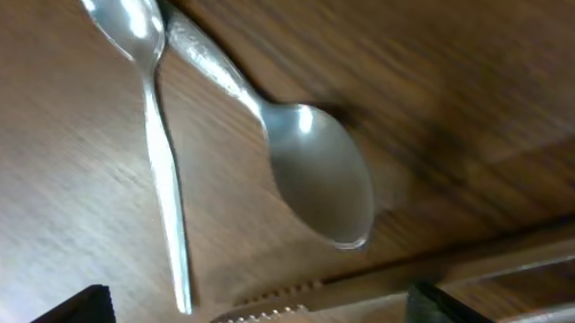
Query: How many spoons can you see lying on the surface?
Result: There are two spoons.
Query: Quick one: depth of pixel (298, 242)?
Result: It's 127 mm away.
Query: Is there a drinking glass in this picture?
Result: No, there is no drinking glass in view.
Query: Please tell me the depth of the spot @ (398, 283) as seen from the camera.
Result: The depth is 116 mm.
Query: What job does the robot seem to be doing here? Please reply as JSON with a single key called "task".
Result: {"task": "handling or picking up utensils from a surface"}
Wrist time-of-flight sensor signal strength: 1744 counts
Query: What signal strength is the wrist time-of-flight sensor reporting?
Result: 1744 counts
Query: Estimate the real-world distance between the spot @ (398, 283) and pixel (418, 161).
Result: Around 39 mm, point to point.
